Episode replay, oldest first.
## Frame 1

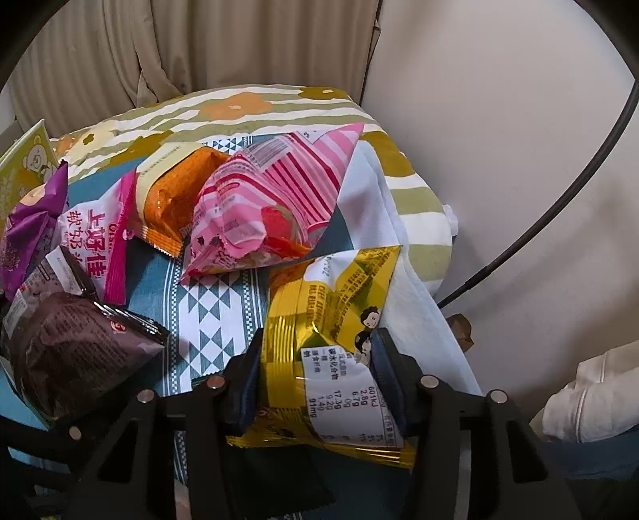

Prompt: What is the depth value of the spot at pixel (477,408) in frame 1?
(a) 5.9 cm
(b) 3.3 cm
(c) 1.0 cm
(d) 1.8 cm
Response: a

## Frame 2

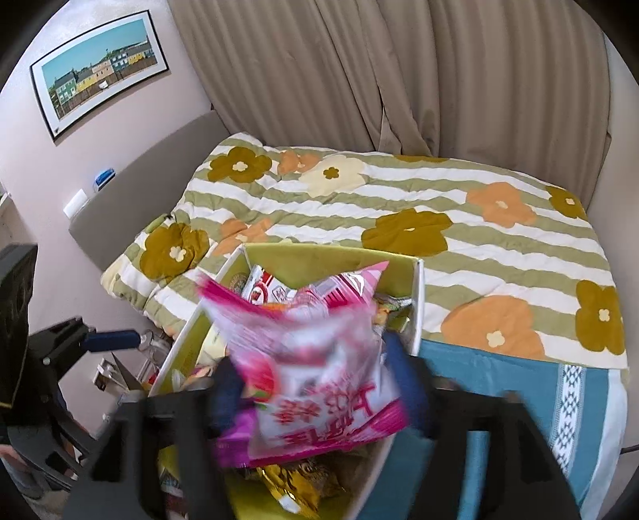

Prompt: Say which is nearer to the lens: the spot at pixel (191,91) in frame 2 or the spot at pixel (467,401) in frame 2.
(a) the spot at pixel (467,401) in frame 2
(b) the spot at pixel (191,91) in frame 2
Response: a

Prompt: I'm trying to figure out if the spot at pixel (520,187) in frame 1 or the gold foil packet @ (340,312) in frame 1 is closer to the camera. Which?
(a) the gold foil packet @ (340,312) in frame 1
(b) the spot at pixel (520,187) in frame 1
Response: a

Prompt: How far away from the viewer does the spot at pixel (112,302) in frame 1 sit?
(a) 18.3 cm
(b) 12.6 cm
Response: b

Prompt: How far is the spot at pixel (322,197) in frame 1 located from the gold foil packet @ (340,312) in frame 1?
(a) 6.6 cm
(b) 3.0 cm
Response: a

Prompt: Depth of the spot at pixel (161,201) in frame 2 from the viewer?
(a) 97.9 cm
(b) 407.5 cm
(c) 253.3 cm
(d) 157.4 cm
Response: a

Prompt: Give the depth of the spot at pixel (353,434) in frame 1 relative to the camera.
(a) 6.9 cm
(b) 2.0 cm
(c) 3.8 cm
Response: a

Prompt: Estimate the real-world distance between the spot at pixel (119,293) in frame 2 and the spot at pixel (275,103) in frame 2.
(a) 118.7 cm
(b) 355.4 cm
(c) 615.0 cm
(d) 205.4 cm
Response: a

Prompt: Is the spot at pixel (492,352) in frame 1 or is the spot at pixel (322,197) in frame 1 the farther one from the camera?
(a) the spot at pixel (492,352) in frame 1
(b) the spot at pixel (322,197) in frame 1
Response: a

